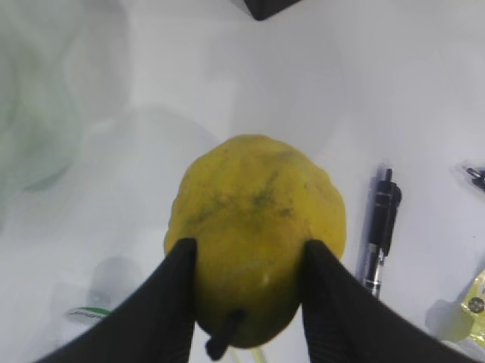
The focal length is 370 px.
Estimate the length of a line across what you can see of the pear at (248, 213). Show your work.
Physical size ≈ 6.4 cm
Opposite edges: (219, 146), (293, 316)
Size in the image = √((293 - 219)² + (316 - 146)²) = 185 px
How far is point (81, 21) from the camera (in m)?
0.246
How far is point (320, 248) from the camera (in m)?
0.110
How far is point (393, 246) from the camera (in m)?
0.252
